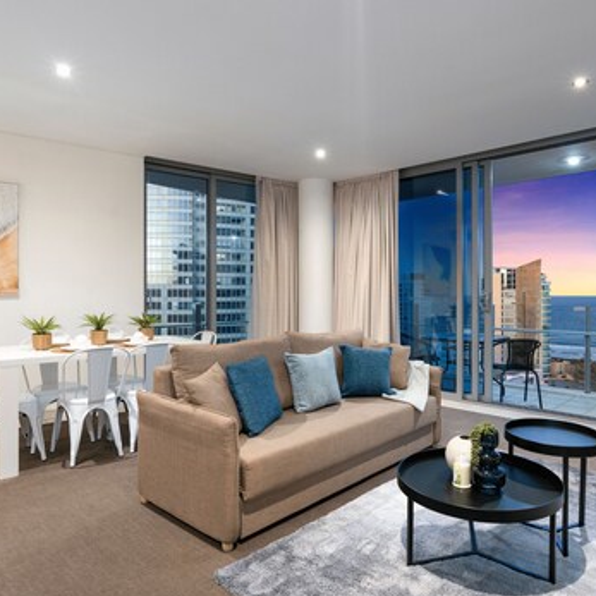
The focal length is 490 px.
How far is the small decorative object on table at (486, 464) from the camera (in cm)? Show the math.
Endpoints: (486, 424), (490, 495)
Real span ≈ 30.8 cm
Span in pixels = √((490 − 486)² + (495 − 424)²) = 71 px
Depth = focal length × real span / span in pixels = 490 × 30.8 / 71 = 212.6 cm
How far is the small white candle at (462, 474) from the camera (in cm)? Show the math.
Endpoints: (461, 454), (461, 488)
Real span ≈ 14.8 cm
Span in pixels = 488 − 454 = 34 px
Depth = focal length × real span / span in pixels = 490 × 14.8 / 34 = 213.3 cm
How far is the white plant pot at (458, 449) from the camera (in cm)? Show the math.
Endpoints: (452, 437), (452, 466)
Real span ≈ 13.1 cm
Span in pixels = 466 − 437 = 29 px
Depth = focal length × real span / span in pixels = 490 × 13.1 / 29 = 221.3 cm
